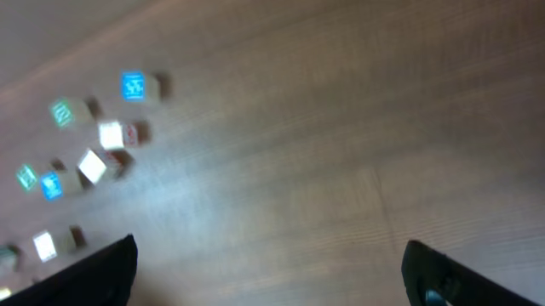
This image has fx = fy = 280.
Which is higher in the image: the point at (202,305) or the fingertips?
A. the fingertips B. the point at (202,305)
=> A
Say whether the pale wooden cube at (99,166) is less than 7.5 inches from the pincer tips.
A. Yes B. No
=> B
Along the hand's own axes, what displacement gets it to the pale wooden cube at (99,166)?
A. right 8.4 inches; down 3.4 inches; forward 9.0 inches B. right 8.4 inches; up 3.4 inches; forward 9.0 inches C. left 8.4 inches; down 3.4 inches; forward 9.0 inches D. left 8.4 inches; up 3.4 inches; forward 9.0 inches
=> C
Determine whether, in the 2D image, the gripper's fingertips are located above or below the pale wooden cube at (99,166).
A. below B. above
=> A
